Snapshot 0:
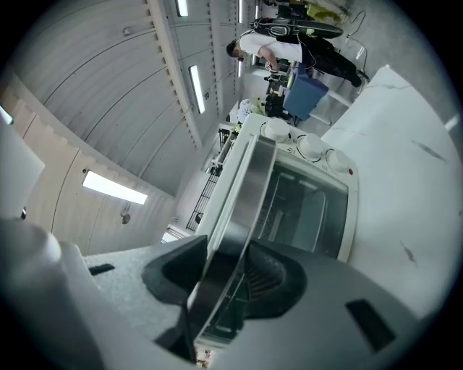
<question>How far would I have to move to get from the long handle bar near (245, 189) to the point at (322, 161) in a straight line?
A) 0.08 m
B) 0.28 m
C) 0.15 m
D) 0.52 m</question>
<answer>C</answer>
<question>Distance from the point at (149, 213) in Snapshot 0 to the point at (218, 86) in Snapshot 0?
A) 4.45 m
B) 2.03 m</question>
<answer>A</answer>
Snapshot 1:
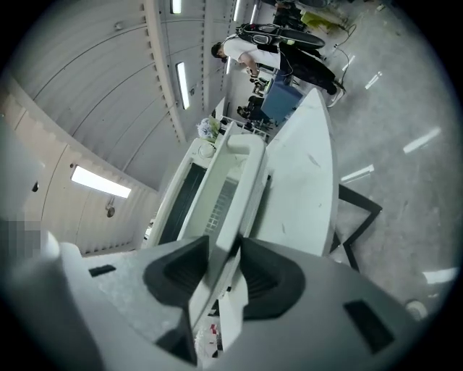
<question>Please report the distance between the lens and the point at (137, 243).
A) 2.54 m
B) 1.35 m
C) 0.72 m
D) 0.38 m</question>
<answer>A</answer>
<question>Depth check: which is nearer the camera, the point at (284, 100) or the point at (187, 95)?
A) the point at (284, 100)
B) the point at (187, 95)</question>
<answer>A</answer>
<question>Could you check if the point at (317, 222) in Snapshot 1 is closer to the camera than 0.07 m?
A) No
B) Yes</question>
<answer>A</answer>
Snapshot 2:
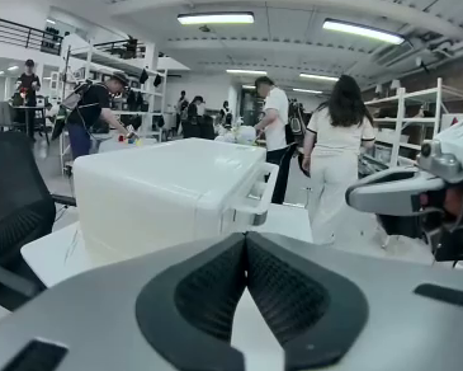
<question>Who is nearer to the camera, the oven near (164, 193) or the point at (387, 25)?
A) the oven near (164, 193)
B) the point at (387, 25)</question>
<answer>A</answer>
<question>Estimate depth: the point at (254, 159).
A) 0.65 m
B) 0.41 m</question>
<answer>B</answer>
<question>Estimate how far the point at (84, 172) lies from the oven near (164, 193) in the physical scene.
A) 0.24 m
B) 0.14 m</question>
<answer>B</answer>
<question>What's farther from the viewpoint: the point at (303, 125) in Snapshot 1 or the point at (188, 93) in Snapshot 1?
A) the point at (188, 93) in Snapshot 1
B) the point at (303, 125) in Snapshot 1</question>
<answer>A</answer>
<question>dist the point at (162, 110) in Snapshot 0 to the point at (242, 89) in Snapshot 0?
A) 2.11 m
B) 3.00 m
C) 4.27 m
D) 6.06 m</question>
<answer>C</answer>
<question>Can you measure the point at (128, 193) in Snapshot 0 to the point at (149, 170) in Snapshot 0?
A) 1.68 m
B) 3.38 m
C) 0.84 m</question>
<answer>C</answer>
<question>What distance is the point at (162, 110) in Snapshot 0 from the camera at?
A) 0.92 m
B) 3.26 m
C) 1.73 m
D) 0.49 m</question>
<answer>C</answer>
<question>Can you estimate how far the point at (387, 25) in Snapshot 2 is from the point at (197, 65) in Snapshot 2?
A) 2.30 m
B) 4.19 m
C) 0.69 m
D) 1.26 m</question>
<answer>B</answer>
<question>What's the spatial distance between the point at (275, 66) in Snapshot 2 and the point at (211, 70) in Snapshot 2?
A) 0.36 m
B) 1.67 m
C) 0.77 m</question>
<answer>B</answer>
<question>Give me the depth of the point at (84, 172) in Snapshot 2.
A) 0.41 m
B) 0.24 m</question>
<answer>B</answer>
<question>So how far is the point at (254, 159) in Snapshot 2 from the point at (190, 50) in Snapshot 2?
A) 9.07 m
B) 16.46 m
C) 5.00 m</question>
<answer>C</answer>
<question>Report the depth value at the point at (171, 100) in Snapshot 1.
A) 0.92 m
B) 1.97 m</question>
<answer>B</answer>
